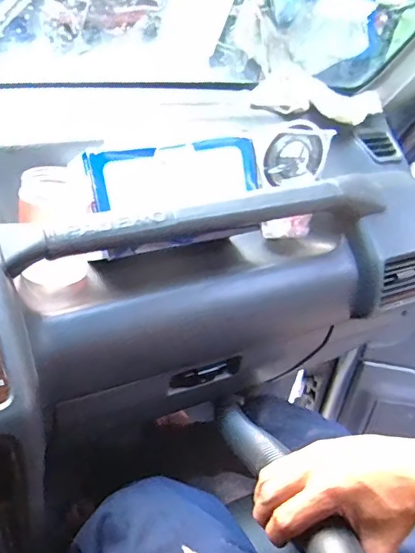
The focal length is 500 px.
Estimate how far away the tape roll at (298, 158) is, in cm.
57.2
